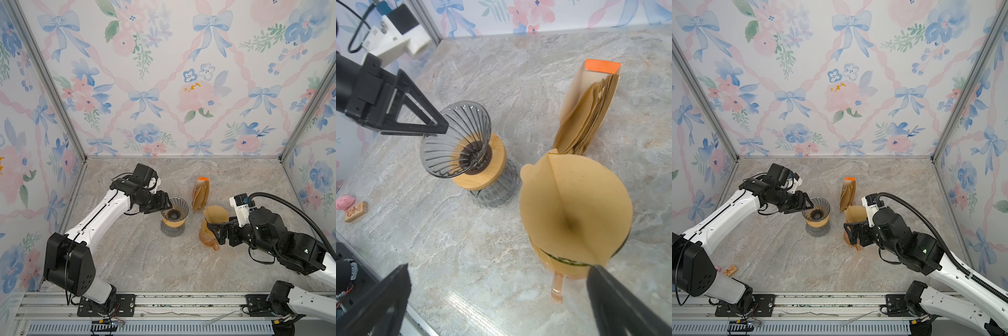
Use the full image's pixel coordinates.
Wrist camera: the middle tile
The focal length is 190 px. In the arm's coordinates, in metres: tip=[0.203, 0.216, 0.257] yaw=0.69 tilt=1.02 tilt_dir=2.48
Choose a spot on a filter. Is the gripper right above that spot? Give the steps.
Filter: pixel (576, 203)
Spot straight below the gripper: (550, 280)
Error right in the picture ≈ 0.052 m
Error up in the picture ≈ 0.067 m
Picture right, in the arm's axes = (cos(yaw), sin(yaw)) = (cos(0.69), sin(0.69)) = (0.771, 0.637)
Picture up, in the arm's axes = (-sin(yaw), cos(yaw)) = (-0.637, 0.771)
Move = error right * picture right + error up * picture up = 0.052 * (0.771, 0.637) + 0.067 * (-0.637, 0.771) = (-0.003, 0.085) m
Goal = tip + move = (0.203, 0.216) + (-0.003, 0.085) = (0.200, 0.301) m
Distance to move = sqrt((-0.003)^2 + 0.085^2) = 0.085 m
Lined up (within 0.02 m)? 0.085 >= 0.02, so no
